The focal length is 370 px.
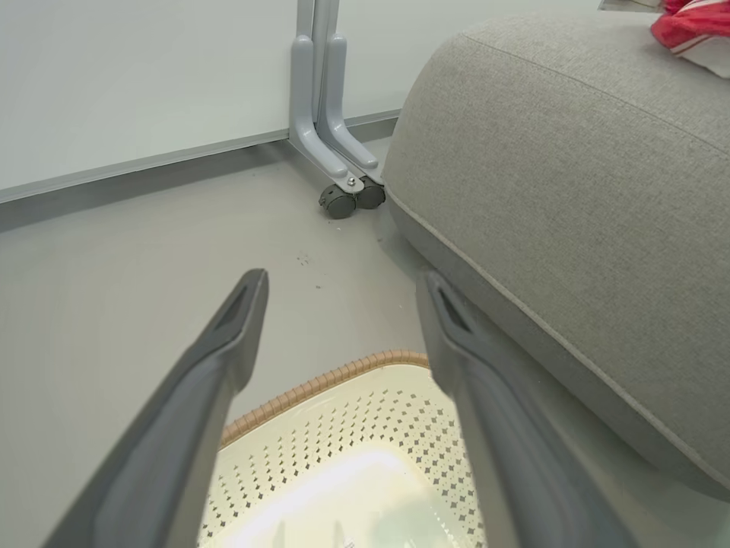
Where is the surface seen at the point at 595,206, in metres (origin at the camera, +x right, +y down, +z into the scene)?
(0.200, -0.059, 0.335)

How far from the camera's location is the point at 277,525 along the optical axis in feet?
1.105

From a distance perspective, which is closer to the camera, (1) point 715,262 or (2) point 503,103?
(1) point 715,262

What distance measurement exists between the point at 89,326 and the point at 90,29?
1.191 feet

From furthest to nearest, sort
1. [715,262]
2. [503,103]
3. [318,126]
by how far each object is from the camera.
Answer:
1. [318,126]
2. [503,103]
3. [715,262]

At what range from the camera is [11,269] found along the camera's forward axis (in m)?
0.452

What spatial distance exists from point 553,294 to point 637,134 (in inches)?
6.34

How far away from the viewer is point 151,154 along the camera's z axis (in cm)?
54.3

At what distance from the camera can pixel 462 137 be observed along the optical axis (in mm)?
411

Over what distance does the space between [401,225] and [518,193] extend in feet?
0.635

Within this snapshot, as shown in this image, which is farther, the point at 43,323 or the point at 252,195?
the point at 252,195

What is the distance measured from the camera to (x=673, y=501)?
0.435m

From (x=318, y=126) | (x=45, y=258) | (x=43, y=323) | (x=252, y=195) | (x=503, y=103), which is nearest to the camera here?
(x=503, y=103)

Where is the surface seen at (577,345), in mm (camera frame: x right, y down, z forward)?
(216, 72, 397)

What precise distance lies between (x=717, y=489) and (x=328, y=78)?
2.408ft

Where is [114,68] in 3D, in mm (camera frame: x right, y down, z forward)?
(-326, -270, 440)

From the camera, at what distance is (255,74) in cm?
56.9

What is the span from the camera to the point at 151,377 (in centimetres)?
40.4

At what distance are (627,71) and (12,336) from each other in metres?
0.703

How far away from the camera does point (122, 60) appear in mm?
440

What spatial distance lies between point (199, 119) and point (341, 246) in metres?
0.304

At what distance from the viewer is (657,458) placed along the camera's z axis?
40.0cm

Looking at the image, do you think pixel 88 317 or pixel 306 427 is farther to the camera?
pixel 88 317
